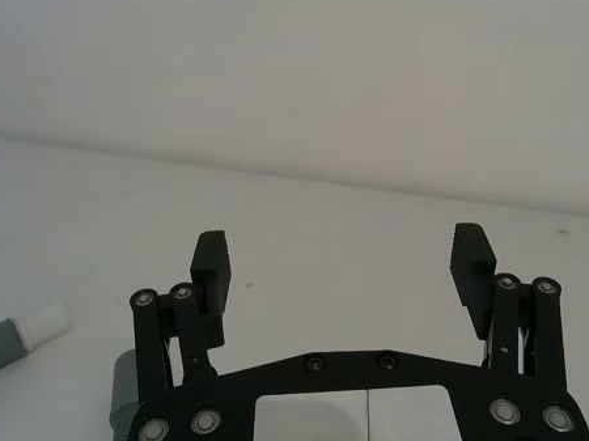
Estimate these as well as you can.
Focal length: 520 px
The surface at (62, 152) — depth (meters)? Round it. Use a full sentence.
The surface at (62, 152) appears at a camera distance of 0.51 meters.

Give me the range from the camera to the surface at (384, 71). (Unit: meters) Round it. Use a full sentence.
The distance from the camera to the surface at (384, 71) is 0.41 meters.

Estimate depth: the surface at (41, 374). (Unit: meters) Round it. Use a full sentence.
The z-distance from the camera to the surface at (41, 374) is 0.30 meters.

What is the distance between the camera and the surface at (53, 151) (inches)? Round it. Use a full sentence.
The range from the camera to the surface at (53, 151) is 20 inches.

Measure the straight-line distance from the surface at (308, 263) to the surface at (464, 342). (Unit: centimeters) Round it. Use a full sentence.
Taking depth into account, the surface at (308, 263) and the surface at (464, 342) are 12 centimeters apart.

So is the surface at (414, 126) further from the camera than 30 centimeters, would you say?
yes

